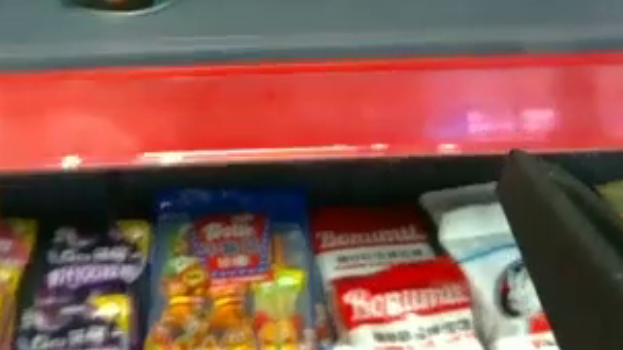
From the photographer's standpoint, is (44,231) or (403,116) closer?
(403,116)

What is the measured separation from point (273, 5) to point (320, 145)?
6.6cm

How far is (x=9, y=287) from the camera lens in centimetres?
61.2

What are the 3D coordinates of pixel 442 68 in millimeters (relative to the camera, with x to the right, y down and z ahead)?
(49, -41, 278)

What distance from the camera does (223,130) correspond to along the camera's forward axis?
270 mm

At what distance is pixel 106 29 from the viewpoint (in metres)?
0.272

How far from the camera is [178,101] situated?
0.263 meters

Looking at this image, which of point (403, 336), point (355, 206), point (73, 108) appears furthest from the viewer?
point (355, 206)

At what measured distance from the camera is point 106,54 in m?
0.259

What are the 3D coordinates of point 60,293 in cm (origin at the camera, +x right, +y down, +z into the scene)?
(-24.6, 11.7, 63.1)

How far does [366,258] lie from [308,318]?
0.307 ft

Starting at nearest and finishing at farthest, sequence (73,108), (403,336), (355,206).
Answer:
(73,108) < (403,336) < (355,206)

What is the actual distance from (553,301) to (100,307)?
0.568 m

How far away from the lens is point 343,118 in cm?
27.7

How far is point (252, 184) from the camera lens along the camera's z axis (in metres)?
0.731

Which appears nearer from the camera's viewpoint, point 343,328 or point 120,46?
point 120,46

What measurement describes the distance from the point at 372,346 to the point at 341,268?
9.0 cm

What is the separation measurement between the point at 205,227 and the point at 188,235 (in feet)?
0.063

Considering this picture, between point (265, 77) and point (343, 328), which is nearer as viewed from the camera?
point (265, 77)

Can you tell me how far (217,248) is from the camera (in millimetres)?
660

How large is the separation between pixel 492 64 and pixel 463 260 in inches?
16.42

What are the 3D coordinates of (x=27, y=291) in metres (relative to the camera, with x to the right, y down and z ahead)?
(-0.281, 0.116, 0.633)

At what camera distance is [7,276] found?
625 mm
